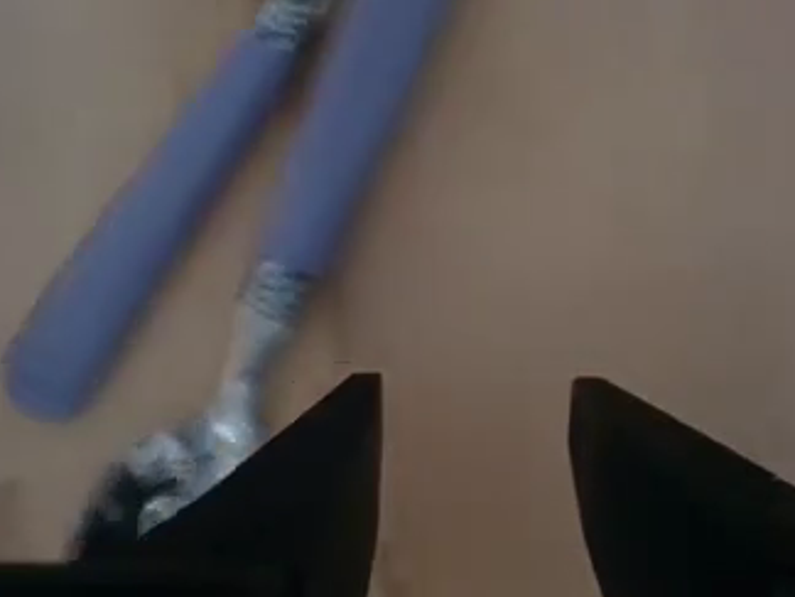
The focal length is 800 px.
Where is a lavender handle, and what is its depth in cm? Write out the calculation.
Position in the image: (104, 286)
Endpoints: (25, 411), (262, 38)
Size in the image = sqrt((262 - 25)**2 + (411 - 38)**2) = 442 px
Real size ~ 8.4 cm
Distance from the camera = focal length * real size / size in the image = 800 * 8.4 / 442 = 15.2 cm
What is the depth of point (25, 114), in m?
0.162
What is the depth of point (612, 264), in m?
0.135
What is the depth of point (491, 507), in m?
0.136
